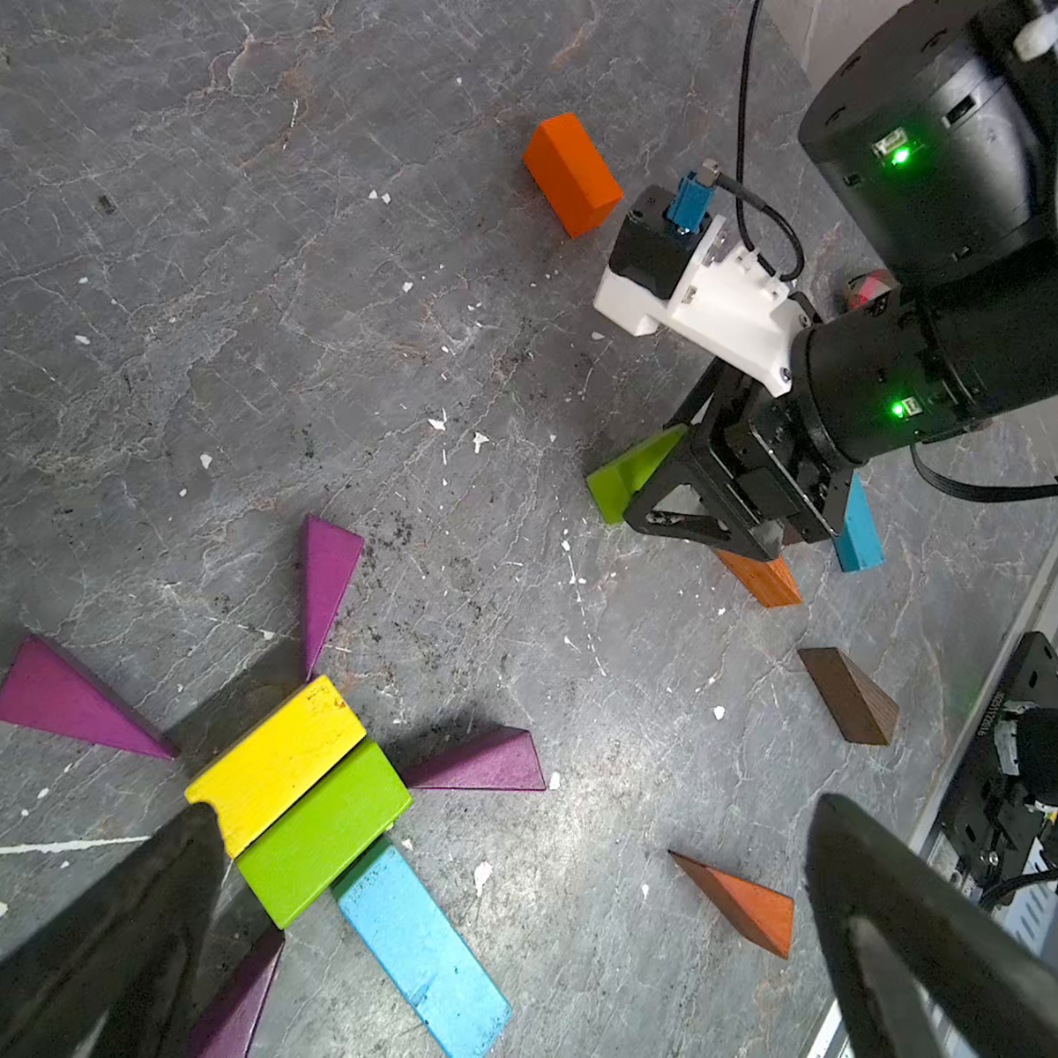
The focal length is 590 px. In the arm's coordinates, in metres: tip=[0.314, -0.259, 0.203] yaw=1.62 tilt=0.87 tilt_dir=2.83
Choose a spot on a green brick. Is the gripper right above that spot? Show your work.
Green brick: at (322, 829)
Spot straight below the gripper: (358, 771)
Offset right in the image: about -0.011 m
Offset up in the image: about -0.018 m
Image right, in the arm's axes = (cos(yaw), sin(yaw)) = (cos(1.62), sin(1.62)) = (-0.049, 0.999)
Image up, in the arm's axes = (-sin(yaw), cos(yaw)) = (-0.999, -0.049)
Move = offset right * image right + offset up * image up = -0.011 * (-0.049, 0.999) + (-0.018) * (-0.999, -0.049) = (0.019, -0.010) m
Goal = tip + move = (0.314, -0.259) + (0.019, -0.010) = (0.333, -0.269) m
Length of the move = sqrt(0.019^2 + (-0.010)^2) = 0.021 m
Lined up (within 0.02 m)? 0.021 >= 0.02, so no
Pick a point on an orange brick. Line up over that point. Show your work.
Orange brick: at (569, 173)
Spot straight below the gripper: (358, 771)
Offset right in the image: about 0.097 m
Offset up in the image: about 0.310 m
Image right, in the arm's axes = (cos(yaw), sin(yaw)) = (cos(1.62), sin(1.62)) = (-0.049, 0.999)
Image up, in the arm's axes = (-sin(yaw), cos(yaw)) = (-0.999, -0.049)
Move = offset right * image right + offset up * image up = 0.097 * (-0.049, 0.999) + 0.310 * (-0.999, -0.049) = (-0.314, 0.082) m
Goal = tip + move = (0.314, -0.259) + (-0.314, 0.082) = (0.000, -0.177) m
Length of the move = sqrt((-0.314)^2 + 0.082^2) = 0.325 m
Lined up before the move (within 0.02 m)? 0.325 >= 0.02, so no
